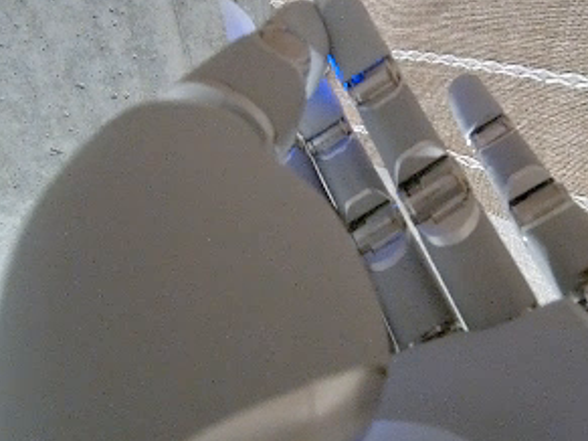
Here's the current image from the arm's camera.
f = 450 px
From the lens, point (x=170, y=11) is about 28.1 inches away.
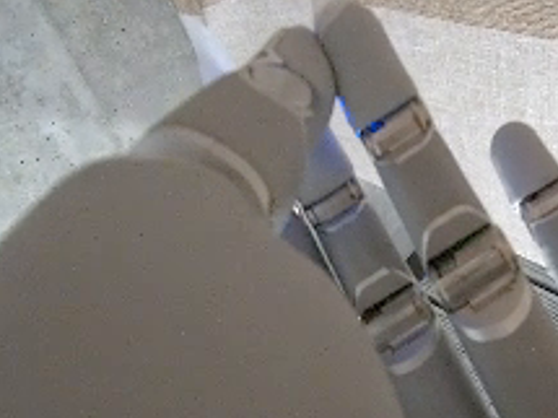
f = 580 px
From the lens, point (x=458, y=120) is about 24.1 inches away.
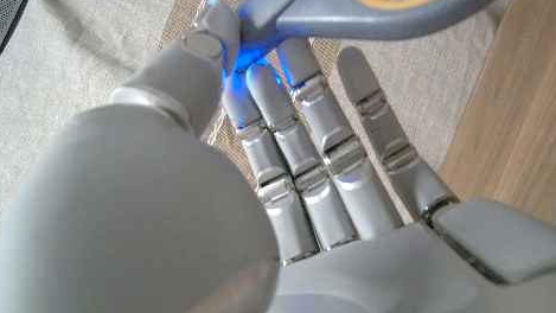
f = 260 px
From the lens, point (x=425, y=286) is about 2.2 inches away.
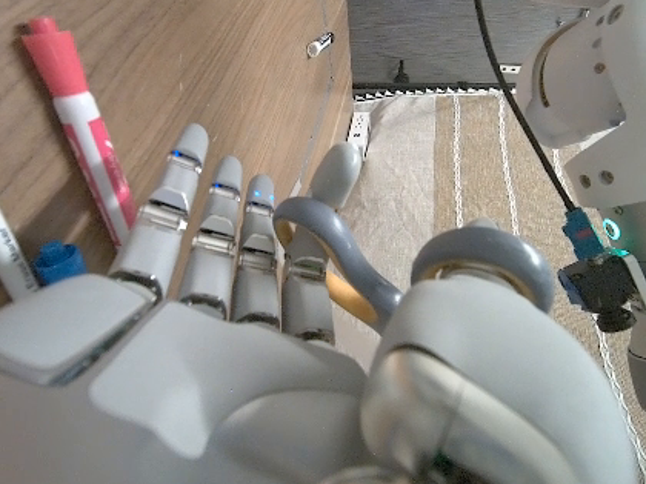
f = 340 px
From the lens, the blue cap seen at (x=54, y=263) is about 6.2 inches away.
